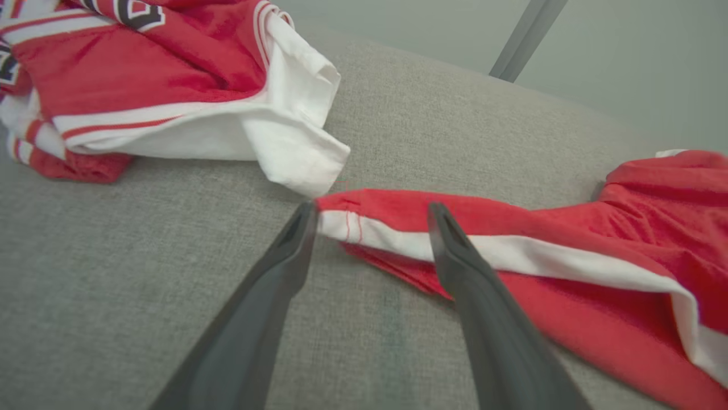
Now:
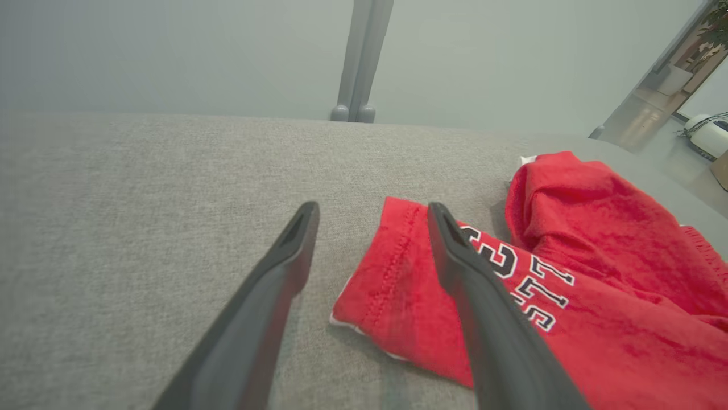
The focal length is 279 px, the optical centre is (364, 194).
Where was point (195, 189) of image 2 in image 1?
[452, 88]
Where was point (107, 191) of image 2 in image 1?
[406, 74]
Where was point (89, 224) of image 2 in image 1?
[405, 86]
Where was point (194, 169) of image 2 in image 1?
[446, 79]
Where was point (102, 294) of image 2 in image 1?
[427, 116]
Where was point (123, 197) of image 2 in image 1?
[416, 80]
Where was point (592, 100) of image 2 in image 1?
out of view
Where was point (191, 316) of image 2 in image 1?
[472, 139]
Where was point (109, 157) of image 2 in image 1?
[396, 59]
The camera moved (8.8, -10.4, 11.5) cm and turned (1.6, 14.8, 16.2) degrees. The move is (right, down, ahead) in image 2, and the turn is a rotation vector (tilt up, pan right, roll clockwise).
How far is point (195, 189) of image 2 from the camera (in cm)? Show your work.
Same point in image 1: (452, 88)
Lens distortion: small
Corrected for the turn = (452, 88) rotated by (-1.6, -14.8, -16.2) degrees = (348, 90)
Shift in x = 348 − 195 = 153 px
Pixels from centre = 348 − 364 = -16 px
Depth = (focal length × move right − pixels from centre × move ahead) ÷ shift = (279 × 8.8 − (-16) × 11.5) ÷ 153 = (2455.2 − (-184)) ÷ 153 = 2639.2 ÷ 153 = 17.2 cm
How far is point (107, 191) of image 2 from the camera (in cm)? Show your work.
Same point in image 1: (406, 74)
Lens distortion: too large to triangulate
Estimated depth ≈ 15.5 cm
